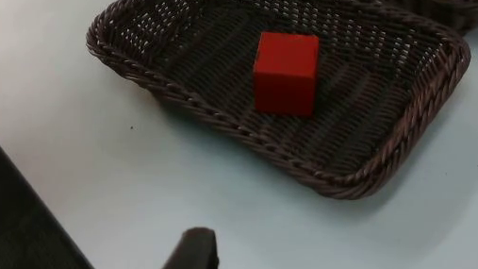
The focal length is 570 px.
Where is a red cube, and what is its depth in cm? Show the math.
Position in the image: (286, 58)
Edges: (282, 113), (288, 34)
Size in the image = √((288 - 282)² + (113 - 34)²) = 79 px
Physical size ≈ 6.7 cm
Depth = focal length · physical size / size in the image = 570 · 6.7 / 79 = 48.3 cm
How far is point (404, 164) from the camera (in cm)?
46.8
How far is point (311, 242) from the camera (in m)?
0.428
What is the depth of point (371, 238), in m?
0.427
